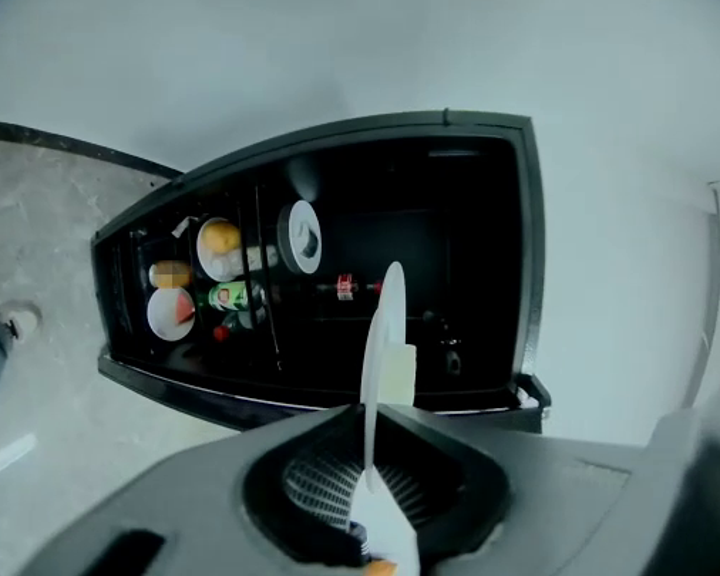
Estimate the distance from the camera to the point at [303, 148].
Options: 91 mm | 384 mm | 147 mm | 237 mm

237 mm

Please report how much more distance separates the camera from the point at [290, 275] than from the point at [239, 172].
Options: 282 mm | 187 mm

187 mm

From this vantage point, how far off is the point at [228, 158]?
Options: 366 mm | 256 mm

256 mm

